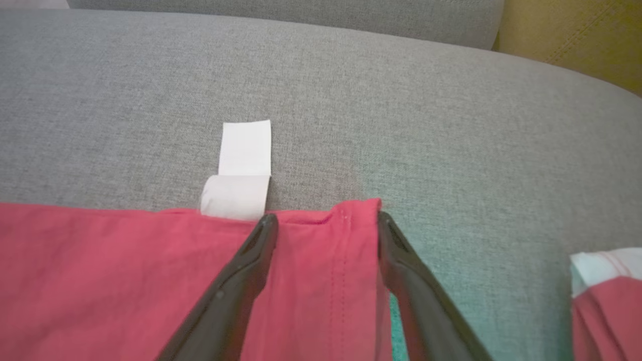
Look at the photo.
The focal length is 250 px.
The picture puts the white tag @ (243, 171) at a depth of 0.121 m.
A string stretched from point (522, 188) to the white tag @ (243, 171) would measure 0.147 m.
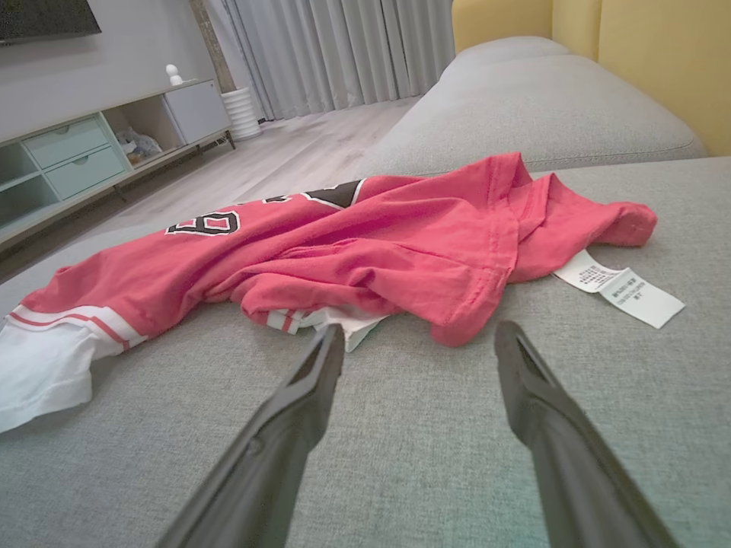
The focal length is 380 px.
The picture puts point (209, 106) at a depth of 2.861 m.
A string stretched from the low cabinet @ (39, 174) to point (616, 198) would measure 2.350 m.
